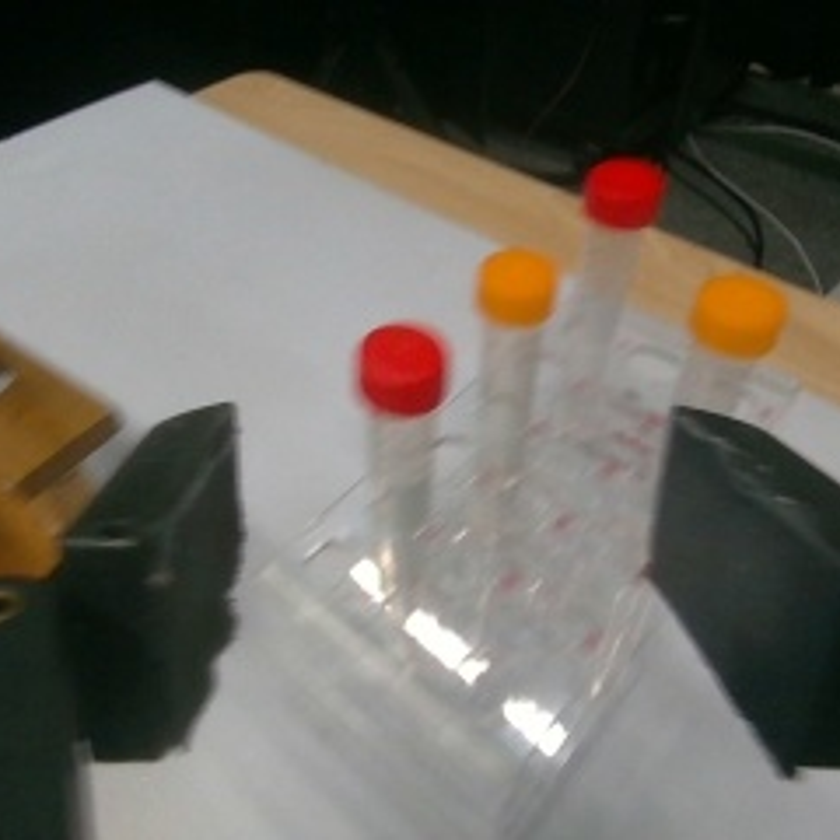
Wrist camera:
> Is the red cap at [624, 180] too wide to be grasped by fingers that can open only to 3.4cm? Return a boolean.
False
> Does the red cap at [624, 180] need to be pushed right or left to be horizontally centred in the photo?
Left
